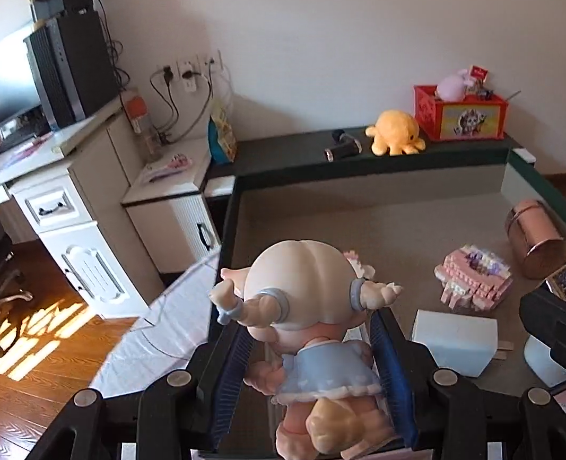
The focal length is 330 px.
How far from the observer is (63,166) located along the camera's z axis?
752 mm

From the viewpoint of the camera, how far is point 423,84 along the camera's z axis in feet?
3.719

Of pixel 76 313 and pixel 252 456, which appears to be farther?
pixel 76 313

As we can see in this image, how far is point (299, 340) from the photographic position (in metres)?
0.093

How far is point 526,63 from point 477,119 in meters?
0.498

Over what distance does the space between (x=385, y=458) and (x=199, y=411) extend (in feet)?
0.343

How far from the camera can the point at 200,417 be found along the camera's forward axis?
0.066 m

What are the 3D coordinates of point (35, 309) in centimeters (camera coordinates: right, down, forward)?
(-128.4, 39.9, 129.2)

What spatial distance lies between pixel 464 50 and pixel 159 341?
140.6cm

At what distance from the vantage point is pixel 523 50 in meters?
0.980

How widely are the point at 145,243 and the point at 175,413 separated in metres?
1.178

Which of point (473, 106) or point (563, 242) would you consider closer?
point (563, 242)

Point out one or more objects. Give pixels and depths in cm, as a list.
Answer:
- pink brick model (472, 278): 19.3 cm
- white charger block (453, 341): 15.1 cm
- copper canister (536, 237): 19.6 cm

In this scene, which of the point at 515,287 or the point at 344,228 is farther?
the point at 344,228

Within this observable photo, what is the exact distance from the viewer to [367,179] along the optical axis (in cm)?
29.4

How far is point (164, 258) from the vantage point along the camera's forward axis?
1185 millimetres

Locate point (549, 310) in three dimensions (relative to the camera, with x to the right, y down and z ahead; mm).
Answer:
(86, 26, 78)

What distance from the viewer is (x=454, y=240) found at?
0.262 metres
